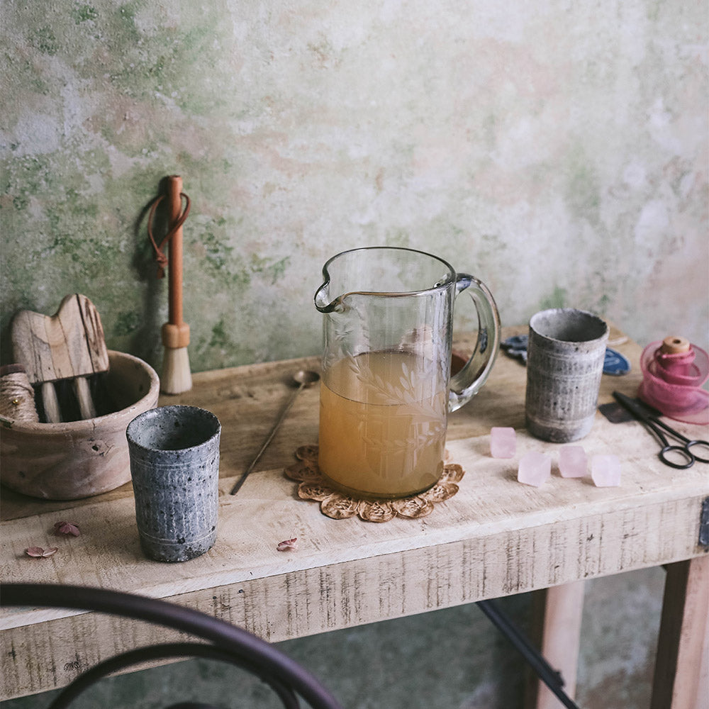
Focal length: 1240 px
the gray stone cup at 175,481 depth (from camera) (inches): 35.3
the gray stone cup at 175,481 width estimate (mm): 63
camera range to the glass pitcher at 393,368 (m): 0.966
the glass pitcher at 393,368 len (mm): 197
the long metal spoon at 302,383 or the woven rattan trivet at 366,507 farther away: long metal spoon
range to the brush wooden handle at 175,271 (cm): 111.7
